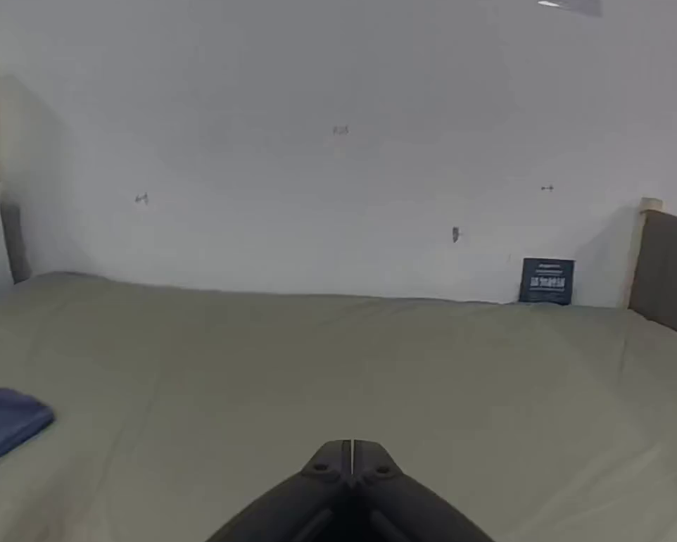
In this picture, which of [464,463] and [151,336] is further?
[151,336]

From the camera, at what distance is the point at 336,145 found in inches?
43.18

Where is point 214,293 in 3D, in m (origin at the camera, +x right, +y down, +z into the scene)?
(-0.389, 0.069, 1.214)

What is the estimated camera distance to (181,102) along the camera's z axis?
1.12 meters

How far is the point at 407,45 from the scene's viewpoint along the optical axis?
38.90 inches

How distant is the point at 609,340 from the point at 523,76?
2.471ft

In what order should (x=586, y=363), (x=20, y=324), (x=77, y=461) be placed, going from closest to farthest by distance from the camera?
1. (x=77, y=461)
2. (x=586, y=363)
3. (x=20, y=324)

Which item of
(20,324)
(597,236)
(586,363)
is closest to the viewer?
(586,363)

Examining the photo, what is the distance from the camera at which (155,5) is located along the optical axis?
1041 millimetres

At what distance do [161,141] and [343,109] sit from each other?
0.59 meters

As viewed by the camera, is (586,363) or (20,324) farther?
(20,324)

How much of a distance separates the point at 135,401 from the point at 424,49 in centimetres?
109.4

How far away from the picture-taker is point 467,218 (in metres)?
1.10

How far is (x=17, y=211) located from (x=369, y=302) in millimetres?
1294

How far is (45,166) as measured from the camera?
1.26 meters

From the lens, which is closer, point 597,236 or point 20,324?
point 20,324

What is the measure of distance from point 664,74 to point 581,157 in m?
0.43

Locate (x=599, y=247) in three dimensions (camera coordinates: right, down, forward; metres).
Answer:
(0.795, -0.073, 1.049)

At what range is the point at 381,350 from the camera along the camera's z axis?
865 mm

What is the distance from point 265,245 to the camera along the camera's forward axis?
3.971ft

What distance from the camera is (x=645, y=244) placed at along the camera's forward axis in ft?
3.25

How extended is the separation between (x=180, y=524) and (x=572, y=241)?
1179 millimetres

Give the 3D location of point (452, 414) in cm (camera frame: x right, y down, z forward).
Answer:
(19.2, 24.4, 63.3)
